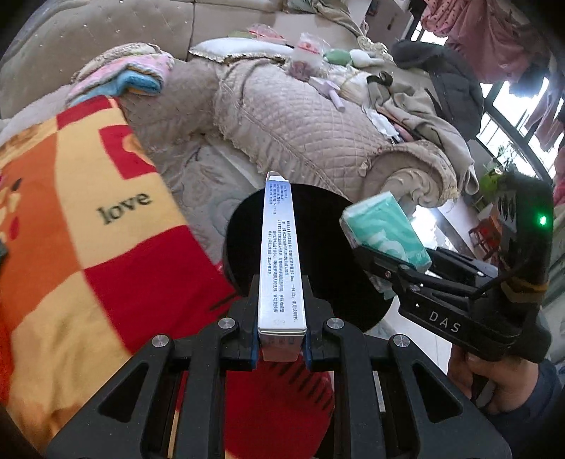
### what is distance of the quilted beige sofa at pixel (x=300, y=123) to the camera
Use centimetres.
69.4

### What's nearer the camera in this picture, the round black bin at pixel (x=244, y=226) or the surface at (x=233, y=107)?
round black bin at pixel (x=244, y=226)

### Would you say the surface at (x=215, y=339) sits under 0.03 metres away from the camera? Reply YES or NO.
NO

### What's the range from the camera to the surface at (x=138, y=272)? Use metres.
0.143

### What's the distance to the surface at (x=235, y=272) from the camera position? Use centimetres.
18.9

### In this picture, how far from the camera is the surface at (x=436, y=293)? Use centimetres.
9.8

